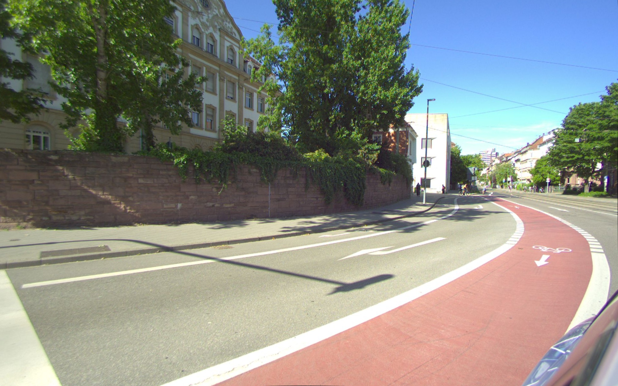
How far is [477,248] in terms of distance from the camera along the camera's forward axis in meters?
8.03

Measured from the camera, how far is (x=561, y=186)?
77258mm

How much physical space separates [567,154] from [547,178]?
26.5 meters

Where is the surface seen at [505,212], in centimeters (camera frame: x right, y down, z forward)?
(1193, 133, 1901)

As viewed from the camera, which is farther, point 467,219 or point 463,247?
point 467,219

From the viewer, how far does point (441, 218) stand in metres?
15.7

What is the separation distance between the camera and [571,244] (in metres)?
8.58

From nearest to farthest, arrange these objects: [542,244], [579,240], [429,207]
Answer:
[542,244] → [579,240] → [429,207]

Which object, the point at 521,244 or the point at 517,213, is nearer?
the point at 521,244

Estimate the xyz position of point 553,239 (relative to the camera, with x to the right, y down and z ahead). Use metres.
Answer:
(7.40, 1.43, 9.52)

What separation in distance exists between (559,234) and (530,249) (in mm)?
3502

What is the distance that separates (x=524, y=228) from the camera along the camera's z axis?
11.9 m

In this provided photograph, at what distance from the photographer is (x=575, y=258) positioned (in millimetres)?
6936

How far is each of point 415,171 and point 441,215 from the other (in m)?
43.2

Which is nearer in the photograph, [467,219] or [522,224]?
[522,224]

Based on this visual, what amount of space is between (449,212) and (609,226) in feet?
25.7

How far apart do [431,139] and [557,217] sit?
44.2 m

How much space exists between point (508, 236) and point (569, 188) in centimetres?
7230

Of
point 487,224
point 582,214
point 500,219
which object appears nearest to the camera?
point 487,224

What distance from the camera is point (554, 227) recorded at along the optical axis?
12081 millimetres

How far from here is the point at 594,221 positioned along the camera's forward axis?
559 inches

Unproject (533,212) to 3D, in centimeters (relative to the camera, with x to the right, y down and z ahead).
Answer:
(1343, 133, 1880)

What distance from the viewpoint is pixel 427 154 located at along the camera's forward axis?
5712 centimetres
